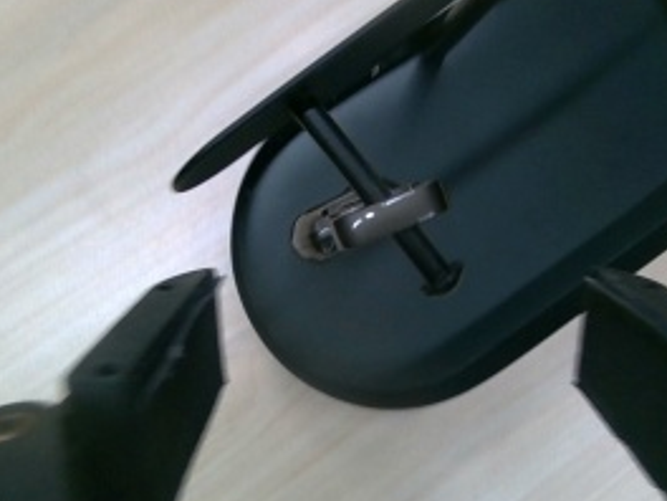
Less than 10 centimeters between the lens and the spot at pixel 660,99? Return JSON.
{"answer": false}
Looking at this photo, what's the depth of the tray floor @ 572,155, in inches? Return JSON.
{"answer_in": 11.1}
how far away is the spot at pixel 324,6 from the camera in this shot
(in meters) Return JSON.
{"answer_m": 0.274}
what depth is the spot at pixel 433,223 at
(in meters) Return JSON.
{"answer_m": 0.277}
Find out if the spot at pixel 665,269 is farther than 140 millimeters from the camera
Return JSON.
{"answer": true}
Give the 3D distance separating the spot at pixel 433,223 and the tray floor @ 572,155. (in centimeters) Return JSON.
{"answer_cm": 8.2}
